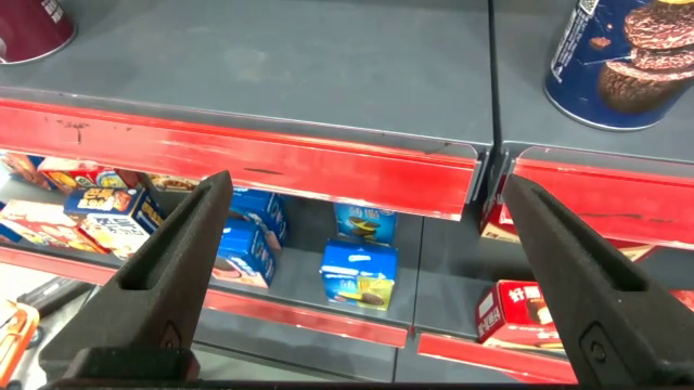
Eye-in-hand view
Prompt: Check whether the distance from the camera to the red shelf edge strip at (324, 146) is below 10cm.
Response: No.

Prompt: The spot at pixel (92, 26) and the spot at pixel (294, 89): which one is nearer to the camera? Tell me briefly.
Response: Going with the spot at pixel (294, 89).

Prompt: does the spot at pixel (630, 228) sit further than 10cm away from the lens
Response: Yes.

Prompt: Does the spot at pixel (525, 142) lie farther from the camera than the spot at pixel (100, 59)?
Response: No.

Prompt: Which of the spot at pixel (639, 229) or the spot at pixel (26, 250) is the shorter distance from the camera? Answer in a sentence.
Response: It looks like the spot at pixel (639, 229) is nearer.

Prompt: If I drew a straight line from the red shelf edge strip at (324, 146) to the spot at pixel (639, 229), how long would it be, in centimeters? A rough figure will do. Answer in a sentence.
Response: That's roughly 18cm.

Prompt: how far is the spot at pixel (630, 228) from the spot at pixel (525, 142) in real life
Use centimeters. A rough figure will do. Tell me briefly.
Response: Around 7cm, point to point.

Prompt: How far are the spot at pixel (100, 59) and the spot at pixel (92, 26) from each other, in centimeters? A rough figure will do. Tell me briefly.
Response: 5cm or so.

